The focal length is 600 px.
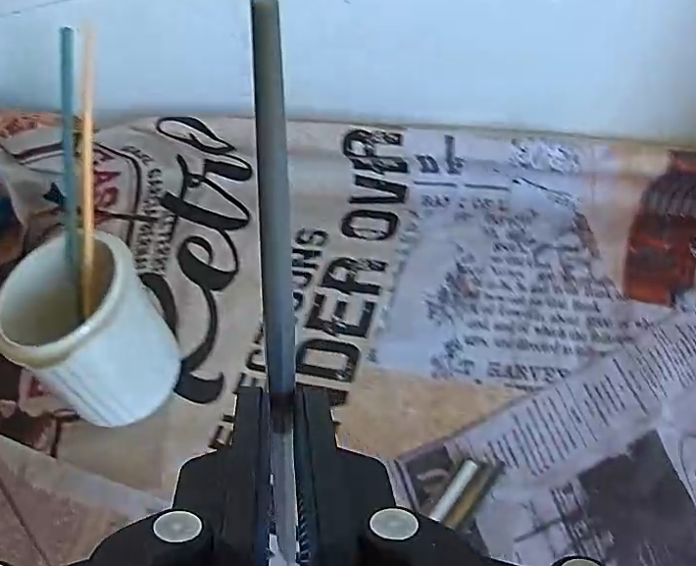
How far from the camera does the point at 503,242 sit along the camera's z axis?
401 millimetres

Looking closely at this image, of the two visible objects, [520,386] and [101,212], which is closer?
[520,386]

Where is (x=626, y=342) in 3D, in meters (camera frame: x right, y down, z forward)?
(0.170, 0.037, 0.338)

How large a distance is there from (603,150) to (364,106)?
17.0 centimetres

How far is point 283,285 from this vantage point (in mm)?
124

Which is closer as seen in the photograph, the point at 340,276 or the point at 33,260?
the point at 33,260

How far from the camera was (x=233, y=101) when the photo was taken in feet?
1.45

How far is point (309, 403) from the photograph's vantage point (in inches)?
4.41

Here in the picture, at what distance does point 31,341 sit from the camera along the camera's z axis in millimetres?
322

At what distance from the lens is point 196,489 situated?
8.7 centimetres

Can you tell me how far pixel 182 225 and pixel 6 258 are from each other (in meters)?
0.15

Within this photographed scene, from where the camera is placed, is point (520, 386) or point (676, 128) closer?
point (520, 386)

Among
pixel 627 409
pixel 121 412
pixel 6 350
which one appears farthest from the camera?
pixel 121 412

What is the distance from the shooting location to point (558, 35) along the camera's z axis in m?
0.34

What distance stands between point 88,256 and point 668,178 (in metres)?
0.37

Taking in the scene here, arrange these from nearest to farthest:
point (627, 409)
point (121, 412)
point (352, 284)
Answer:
point (627, 409) < point (121, 412) < point (352, 284)

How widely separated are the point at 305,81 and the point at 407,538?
382 millimetres

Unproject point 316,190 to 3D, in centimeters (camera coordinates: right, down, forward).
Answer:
(-2.4, -7.0, 45.9)

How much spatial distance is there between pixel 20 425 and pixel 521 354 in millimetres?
330

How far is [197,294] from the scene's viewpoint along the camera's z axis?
41.3 centimetres

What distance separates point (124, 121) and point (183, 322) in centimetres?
20.2

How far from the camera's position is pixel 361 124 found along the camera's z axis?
0.40m

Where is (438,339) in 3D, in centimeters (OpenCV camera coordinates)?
(5.5, 3.4, 36.3)
